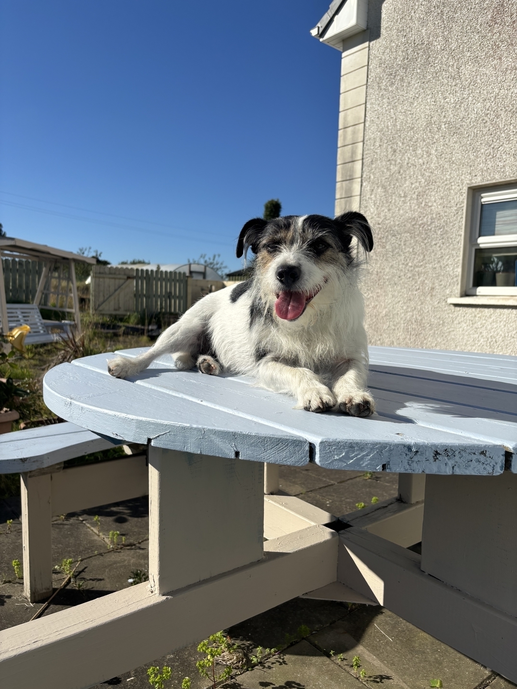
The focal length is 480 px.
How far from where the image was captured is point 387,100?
20.5 feet

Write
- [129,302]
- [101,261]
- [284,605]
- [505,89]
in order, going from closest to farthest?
[284,605] → [505,89] → [129,302] → [101,261]

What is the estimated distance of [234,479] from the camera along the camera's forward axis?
1.65m

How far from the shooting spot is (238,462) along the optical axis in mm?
1654

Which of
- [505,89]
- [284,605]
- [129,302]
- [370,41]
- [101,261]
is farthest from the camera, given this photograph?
[101,261]

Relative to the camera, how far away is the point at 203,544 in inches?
63.2

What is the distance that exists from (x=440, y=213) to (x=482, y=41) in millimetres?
1852

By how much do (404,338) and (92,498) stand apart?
4.83 metres

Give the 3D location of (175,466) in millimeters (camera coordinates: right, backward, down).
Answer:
(-256, -1482, 379)

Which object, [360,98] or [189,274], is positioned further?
[189,274]

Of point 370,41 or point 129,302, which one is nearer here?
point 370,41

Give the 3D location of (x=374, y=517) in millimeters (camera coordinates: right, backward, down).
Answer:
(599, -2459, 891)

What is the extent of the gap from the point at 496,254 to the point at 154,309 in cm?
1396

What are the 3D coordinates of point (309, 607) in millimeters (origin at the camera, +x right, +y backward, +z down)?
(248, -2314, 1277)

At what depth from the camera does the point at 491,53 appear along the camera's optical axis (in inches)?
205

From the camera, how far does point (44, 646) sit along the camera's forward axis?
1293mm

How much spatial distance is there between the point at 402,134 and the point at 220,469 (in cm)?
583

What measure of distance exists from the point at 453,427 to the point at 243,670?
1365mm

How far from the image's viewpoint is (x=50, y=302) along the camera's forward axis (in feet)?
47.1

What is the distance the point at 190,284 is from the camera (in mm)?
18594

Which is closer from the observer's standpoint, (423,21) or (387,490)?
(387,490)

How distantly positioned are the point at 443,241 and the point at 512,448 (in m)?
5.32

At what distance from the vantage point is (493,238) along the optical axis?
216 inches
